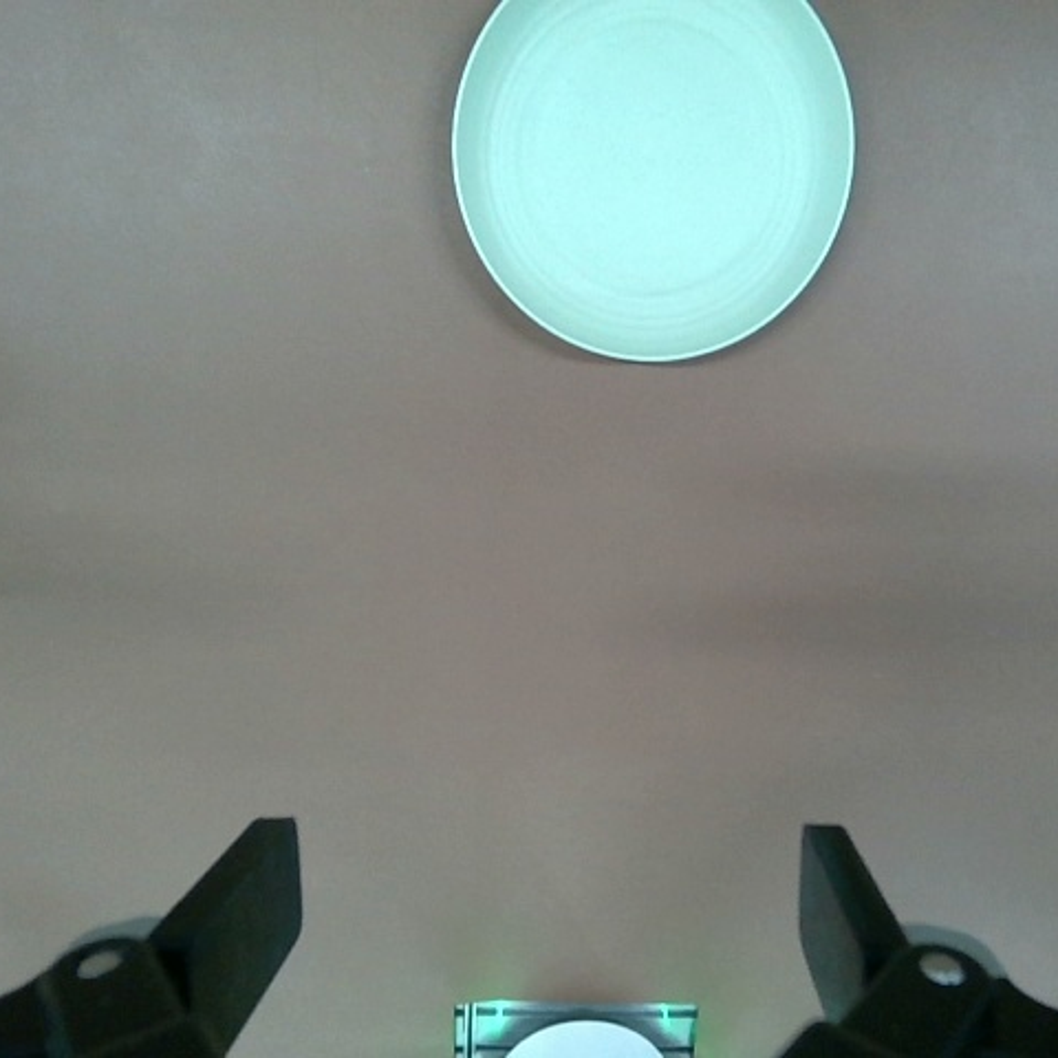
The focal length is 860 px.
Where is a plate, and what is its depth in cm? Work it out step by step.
Position in the image: (655, 148)
Endpoints: (457, 180), (849, 180)
Apparent span = 849 - 457 = 392 px
True span: about 22.4 cm
Distance = focal length * true span / apparent span = 860 * 22.4 / 392 = 49.1 cm
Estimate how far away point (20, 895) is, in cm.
63.0
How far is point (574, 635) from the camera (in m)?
0.586
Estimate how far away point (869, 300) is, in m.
0.528
